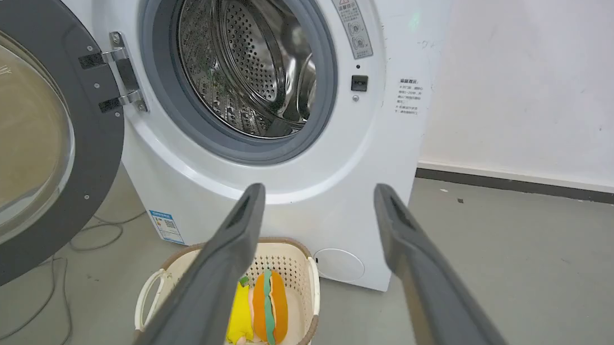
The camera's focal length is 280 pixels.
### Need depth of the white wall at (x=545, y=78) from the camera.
708 millimetres.

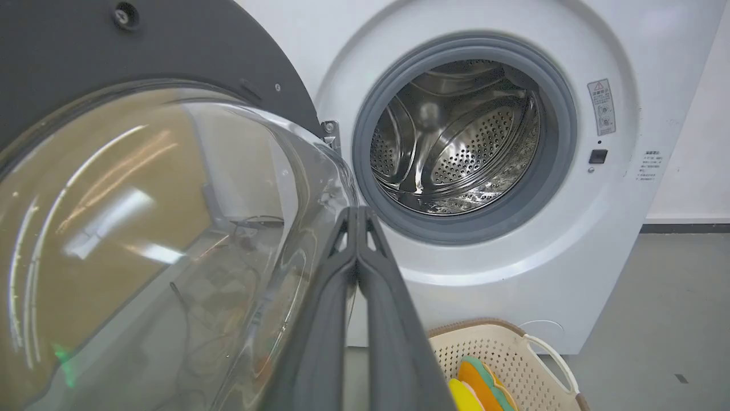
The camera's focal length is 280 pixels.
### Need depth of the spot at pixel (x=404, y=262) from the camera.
535 millimetres.

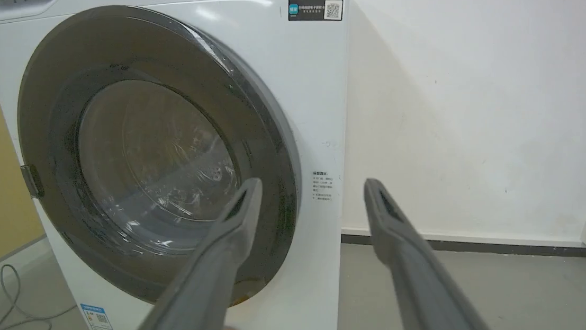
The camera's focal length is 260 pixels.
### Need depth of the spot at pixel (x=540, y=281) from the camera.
742 millimetres.

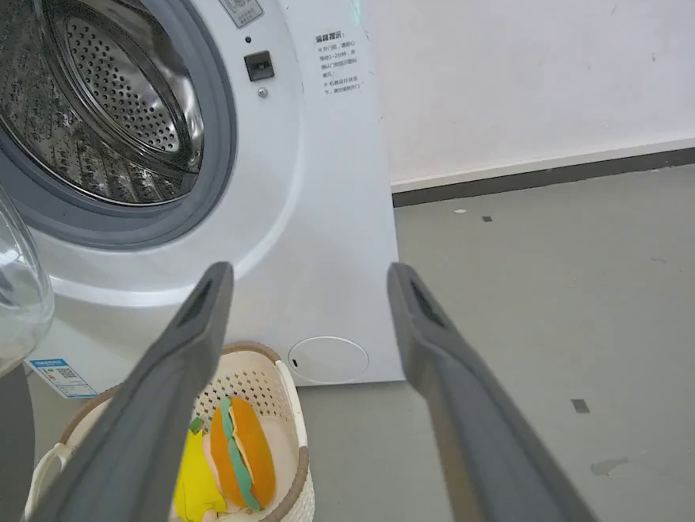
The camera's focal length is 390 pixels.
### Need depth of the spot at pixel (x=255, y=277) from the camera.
452 millimetres.

